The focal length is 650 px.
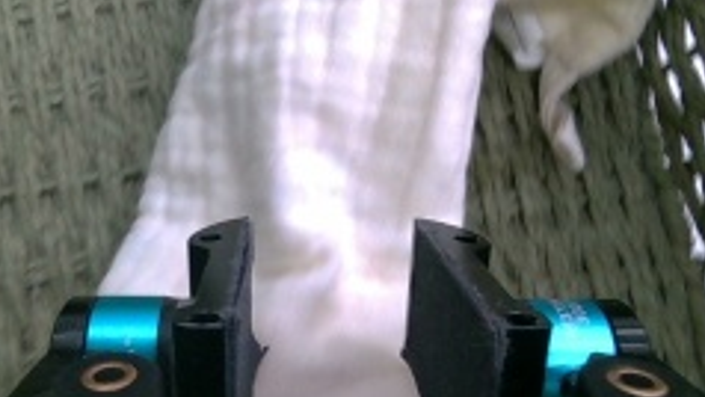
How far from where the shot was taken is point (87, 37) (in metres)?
0.164

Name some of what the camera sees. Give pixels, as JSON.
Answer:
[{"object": "white cloth", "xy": [336, 185]}]

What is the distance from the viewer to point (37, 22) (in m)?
0.162

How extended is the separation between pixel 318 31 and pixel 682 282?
119 mm

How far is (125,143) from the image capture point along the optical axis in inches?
6.31

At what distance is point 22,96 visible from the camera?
6.20 inches

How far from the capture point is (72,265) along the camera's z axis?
151mm

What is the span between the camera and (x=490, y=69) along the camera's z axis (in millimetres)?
184

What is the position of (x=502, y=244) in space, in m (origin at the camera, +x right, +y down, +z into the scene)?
(0.038, 0.012, 0.174)

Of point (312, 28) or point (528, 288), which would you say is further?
point (528, 288)

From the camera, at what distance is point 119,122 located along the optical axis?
0.528 ft

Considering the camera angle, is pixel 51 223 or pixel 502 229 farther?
pixel 502 229

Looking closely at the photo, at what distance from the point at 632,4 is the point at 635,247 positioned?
2.48 inches

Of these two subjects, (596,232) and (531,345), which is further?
(596,232)

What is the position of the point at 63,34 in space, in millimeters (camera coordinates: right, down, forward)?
(-76, -43, 163)

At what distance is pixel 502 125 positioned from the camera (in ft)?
0.595

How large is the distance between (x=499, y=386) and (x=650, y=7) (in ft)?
0.457

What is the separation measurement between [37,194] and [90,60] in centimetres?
3.8
